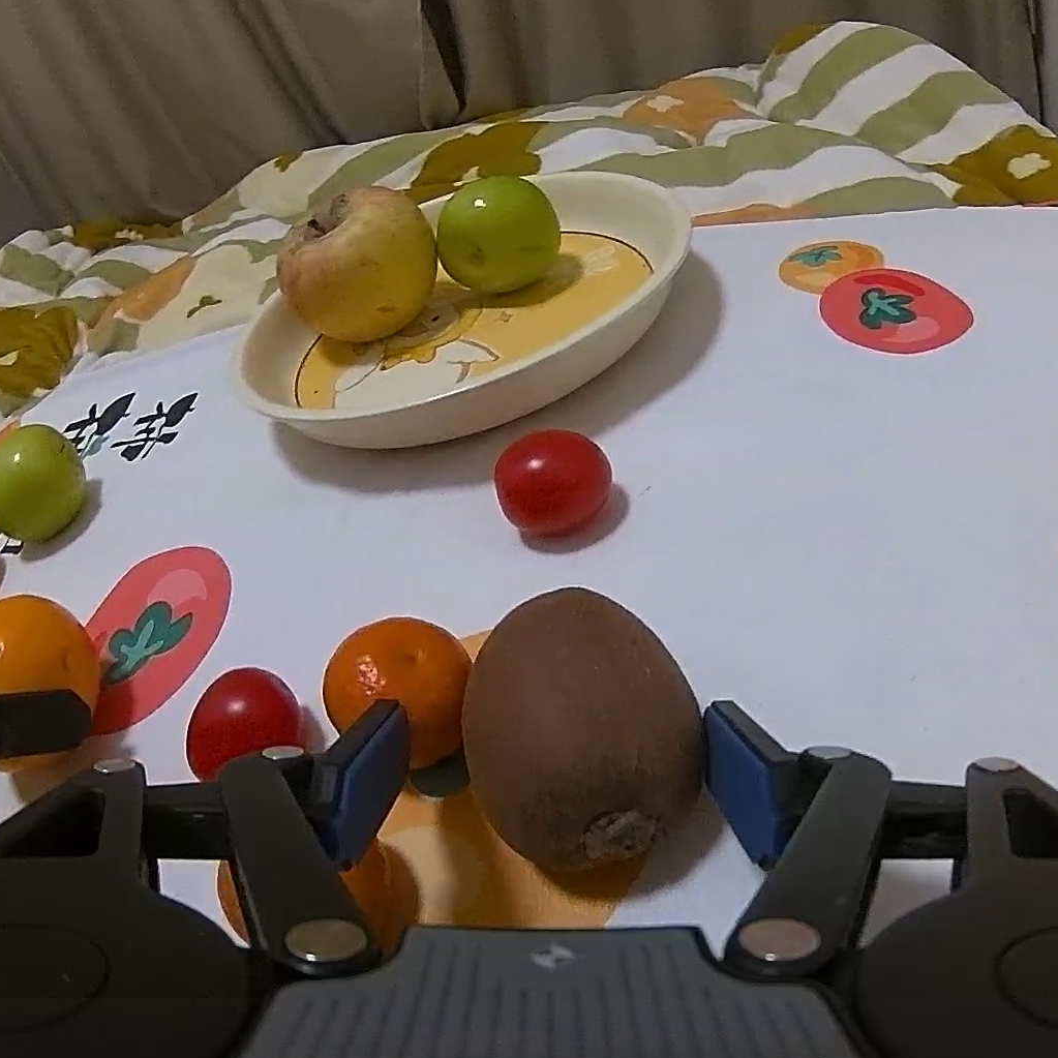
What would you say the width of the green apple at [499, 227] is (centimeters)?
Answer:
~5.3 centimeters
